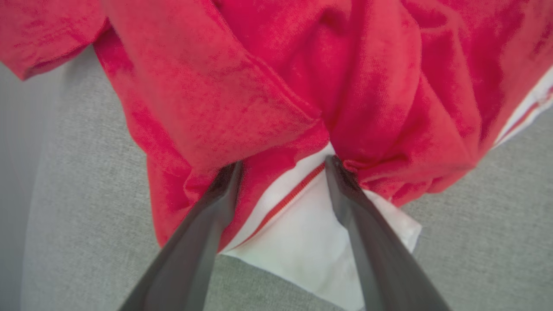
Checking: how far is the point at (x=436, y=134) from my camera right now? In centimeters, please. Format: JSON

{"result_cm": 7.9}

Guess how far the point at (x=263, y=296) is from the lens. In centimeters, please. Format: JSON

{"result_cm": 11.0}

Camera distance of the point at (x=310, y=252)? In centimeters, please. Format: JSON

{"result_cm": 9.5}

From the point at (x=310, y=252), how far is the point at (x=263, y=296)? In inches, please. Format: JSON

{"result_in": 1.6}

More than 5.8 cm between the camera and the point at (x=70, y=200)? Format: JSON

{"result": true}

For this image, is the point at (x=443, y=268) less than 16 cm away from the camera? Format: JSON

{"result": true}

